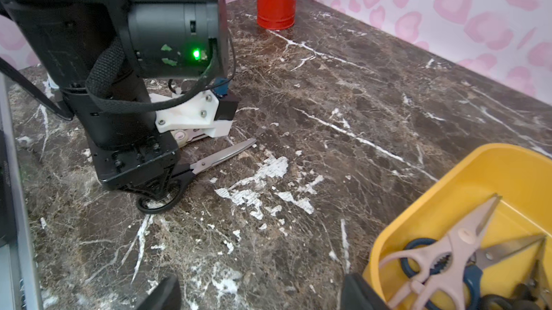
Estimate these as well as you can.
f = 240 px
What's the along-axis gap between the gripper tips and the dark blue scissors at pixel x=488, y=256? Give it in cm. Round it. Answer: 11
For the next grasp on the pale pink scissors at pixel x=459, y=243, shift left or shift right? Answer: right
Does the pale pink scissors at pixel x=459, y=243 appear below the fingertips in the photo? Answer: no
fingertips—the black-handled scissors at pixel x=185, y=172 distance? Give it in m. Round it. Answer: 0.23
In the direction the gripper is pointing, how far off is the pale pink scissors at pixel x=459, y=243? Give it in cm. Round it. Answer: 11
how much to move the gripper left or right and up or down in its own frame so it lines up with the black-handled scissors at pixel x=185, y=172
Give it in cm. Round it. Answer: 9 left / 7 down
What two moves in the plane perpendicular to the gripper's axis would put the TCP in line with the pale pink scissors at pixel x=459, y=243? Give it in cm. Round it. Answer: 20 right / 9 down
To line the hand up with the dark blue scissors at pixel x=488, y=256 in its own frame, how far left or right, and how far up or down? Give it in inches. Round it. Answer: 9 right / 4 down
